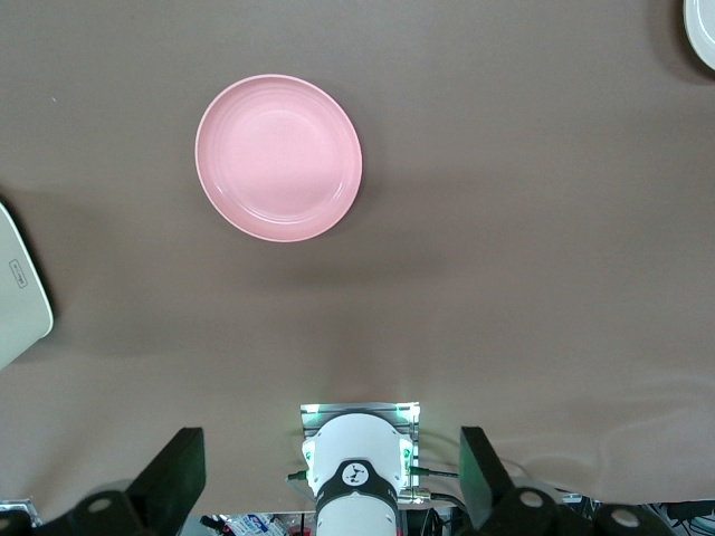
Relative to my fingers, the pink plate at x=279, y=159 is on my left.
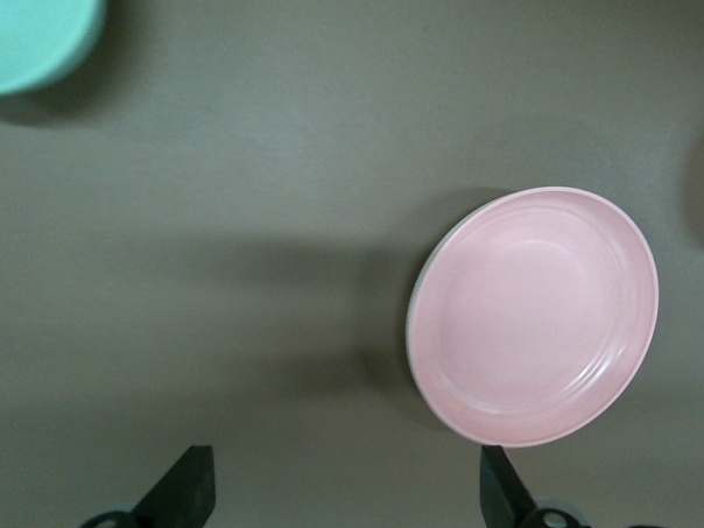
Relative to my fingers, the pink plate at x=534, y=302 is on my right.
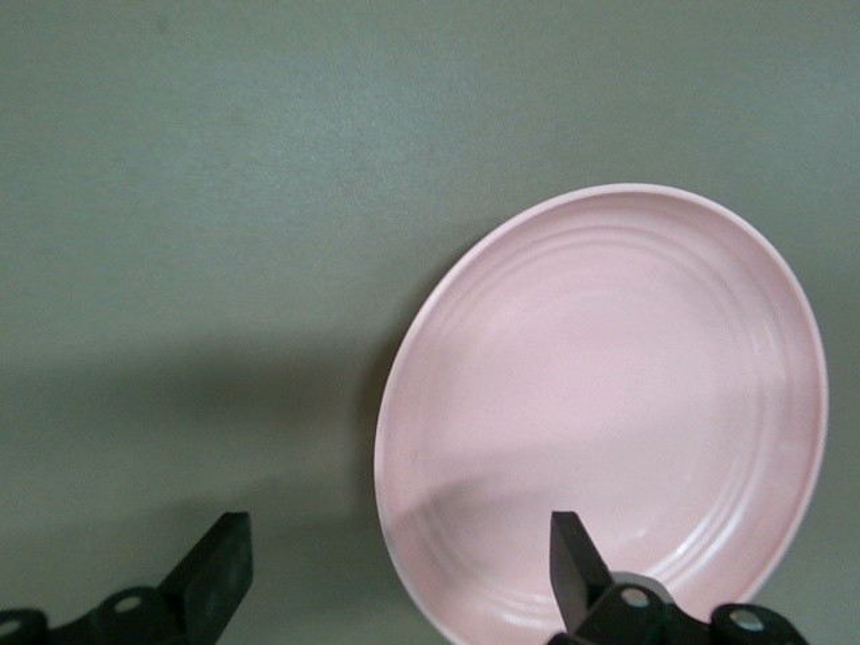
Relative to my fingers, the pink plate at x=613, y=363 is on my right.
